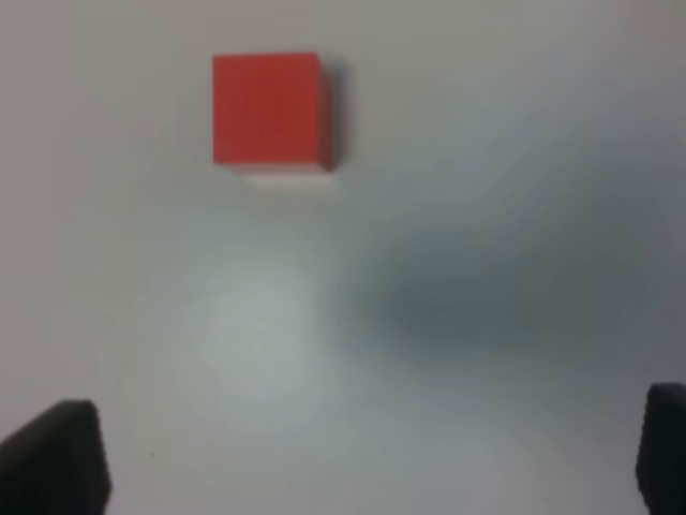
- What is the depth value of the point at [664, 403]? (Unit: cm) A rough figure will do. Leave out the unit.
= 11
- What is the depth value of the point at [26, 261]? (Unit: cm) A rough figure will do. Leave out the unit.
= 29
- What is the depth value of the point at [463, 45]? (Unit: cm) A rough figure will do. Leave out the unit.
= 28
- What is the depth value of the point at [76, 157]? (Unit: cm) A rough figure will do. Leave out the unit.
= 29
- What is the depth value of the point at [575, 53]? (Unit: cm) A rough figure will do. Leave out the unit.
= 27
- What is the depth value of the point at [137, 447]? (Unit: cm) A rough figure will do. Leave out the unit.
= 28
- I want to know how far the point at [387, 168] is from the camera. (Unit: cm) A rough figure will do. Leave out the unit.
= 28
